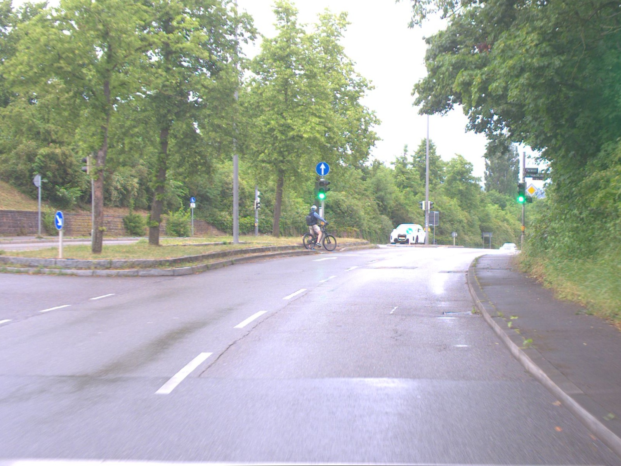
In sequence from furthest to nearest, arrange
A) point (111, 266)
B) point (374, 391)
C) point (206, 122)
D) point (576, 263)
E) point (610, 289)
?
point (206, 122)
point (111, 266)
point (576, 263)
point (610, 289)
point (374, 391)

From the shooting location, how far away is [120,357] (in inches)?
537

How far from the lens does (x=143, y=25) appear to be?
113ft

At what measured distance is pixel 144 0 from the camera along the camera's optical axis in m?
32.5

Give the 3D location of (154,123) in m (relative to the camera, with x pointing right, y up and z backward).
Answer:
(-4.33, 3.01, -36.93)

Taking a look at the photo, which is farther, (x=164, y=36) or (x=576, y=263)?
(x=164, y=36)

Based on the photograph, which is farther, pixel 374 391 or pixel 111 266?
pixel 111 266

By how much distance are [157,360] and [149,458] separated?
5.40 meters

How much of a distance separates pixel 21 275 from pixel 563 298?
1245 cm

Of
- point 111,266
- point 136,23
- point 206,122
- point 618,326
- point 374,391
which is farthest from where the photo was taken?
point 206,122

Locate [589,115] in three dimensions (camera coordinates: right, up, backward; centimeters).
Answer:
(574, 240, -2721)

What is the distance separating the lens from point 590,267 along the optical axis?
20.4 meters

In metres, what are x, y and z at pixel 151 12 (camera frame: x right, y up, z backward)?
(-3.96, 5.45, -33.13)

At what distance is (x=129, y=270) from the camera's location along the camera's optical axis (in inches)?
1157

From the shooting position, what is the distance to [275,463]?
8.28 metres

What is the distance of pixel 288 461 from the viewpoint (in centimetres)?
813

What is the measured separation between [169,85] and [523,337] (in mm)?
20565

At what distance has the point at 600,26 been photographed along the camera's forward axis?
26.4 metres

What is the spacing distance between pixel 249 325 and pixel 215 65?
23331mm

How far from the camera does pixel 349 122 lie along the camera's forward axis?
59369 millimetres

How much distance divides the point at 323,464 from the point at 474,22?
2391cm

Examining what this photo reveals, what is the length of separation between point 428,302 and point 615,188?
3997 mm

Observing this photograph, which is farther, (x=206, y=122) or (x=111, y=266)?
(x=206, y=122)
